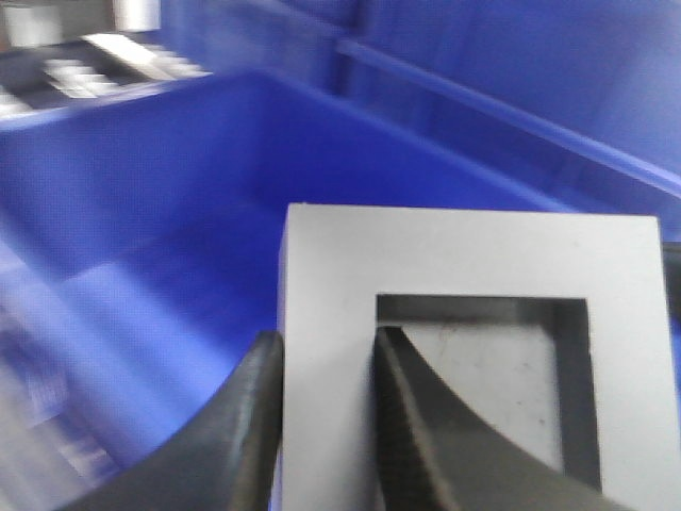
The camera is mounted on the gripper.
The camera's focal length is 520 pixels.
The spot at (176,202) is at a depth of 0.574 m.
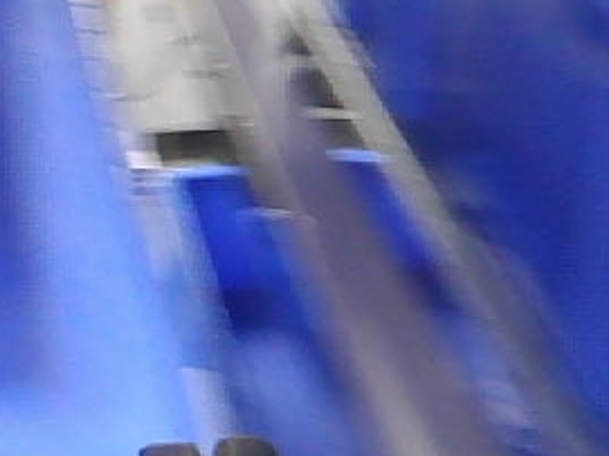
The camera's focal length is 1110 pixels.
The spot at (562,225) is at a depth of 0.433 m.
